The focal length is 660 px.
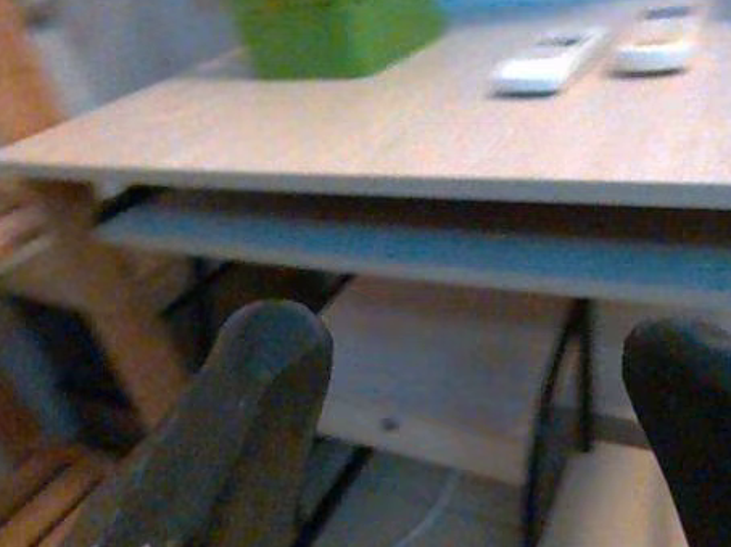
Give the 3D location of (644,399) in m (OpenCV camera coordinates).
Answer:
(0.043, 0.020, 0.096)

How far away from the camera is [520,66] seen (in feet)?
1.552

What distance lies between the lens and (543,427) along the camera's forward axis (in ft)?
2.173

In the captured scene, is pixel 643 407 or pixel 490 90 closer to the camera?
pixel 643 407

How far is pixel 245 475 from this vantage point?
0.067 metres

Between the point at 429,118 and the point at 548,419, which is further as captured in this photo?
the point at 548,419

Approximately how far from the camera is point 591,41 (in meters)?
0.518

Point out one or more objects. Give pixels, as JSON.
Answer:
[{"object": "keyboard tray", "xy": [458, 250]}]

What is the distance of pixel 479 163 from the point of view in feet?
1.240

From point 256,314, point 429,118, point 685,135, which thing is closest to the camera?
point 256,314

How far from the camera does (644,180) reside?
317 mm

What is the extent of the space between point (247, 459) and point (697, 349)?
0.059 m

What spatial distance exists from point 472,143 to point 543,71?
0.104 m

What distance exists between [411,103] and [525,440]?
1.216 feet

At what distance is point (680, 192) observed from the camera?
312 millimetres

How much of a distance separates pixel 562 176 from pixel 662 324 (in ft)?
0.857

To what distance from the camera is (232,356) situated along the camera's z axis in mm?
81

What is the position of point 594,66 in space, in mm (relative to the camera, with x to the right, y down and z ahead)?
(175, -158, 484)
